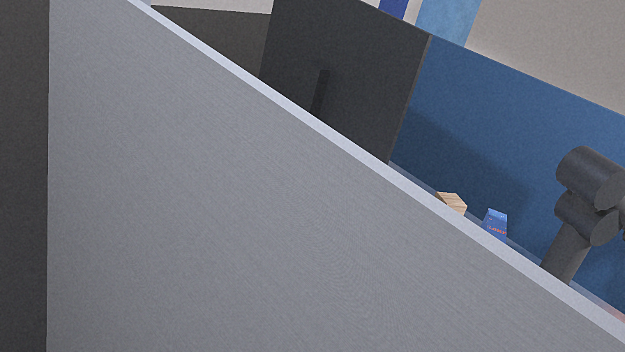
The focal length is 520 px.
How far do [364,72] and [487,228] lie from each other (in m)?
0.388

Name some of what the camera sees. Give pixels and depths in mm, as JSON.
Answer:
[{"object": "monitor", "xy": [345, 66], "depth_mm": 1013}]

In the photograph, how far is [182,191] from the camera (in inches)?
25.10

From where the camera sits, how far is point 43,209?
2.050m

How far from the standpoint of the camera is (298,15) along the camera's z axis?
3.727ft

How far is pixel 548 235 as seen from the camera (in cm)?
146.7

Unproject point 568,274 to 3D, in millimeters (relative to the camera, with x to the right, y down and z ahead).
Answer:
(474, 182, 963)

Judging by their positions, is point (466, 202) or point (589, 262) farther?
point (466, 202)

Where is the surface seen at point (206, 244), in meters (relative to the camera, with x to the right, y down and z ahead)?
(-0.125, 0.080, 0.612)

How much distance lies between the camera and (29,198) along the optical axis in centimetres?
208.9

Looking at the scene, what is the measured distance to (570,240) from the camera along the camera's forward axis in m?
0.940

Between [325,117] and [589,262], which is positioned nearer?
[325,117]

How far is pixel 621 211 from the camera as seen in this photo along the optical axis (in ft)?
2.916

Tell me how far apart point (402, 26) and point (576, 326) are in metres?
0.669

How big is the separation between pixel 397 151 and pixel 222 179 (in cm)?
132.3

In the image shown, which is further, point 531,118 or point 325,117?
point 531,118

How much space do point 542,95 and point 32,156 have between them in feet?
6.950

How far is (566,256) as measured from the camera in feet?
3.119
